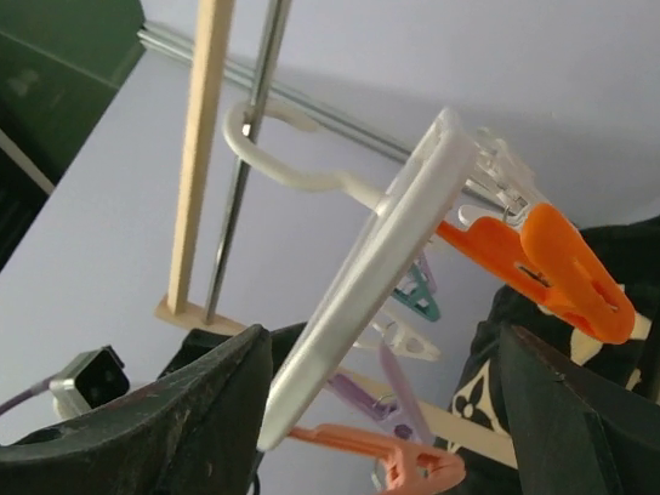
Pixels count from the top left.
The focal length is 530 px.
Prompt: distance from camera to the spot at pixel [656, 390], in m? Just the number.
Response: 0.65

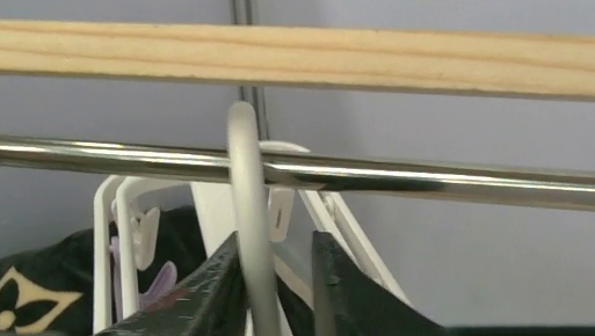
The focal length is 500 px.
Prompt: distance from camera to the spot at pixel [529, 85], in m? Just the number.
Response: 0.10

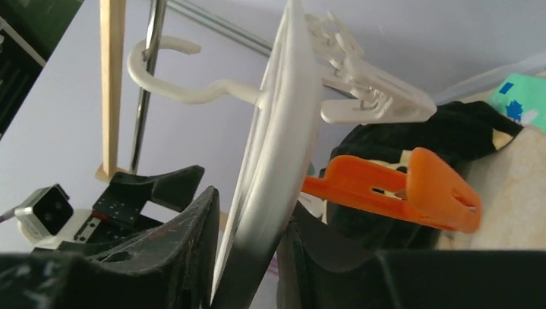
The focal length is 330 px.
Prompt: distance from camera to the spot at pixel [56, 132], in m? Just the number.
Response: 0.74

